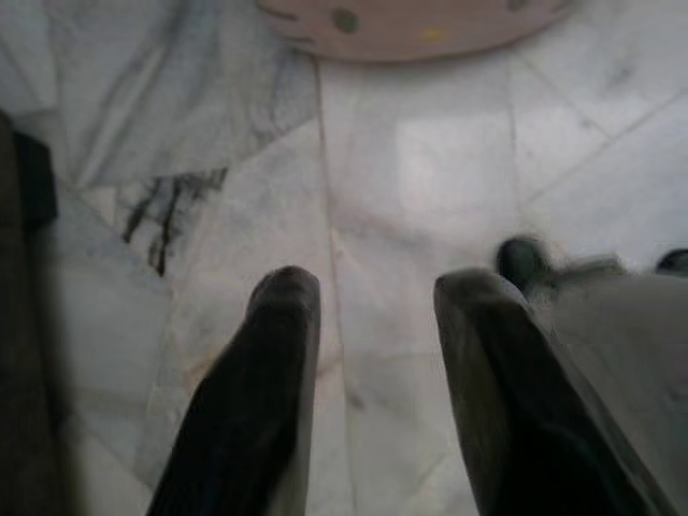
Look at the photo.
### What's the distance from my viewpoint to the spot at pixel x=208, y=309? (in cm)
67 cm

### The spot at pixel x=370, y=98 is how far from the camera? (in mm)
609 mm

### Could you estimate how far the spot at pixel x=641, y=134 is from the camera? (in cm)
56 cm

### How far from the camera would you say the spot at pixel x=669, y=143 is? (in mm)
559 mm

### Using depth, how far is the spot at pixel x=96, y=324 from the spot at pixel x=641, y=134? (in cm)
86 cm

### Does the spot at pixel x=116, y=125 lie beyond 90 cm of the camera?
Nope

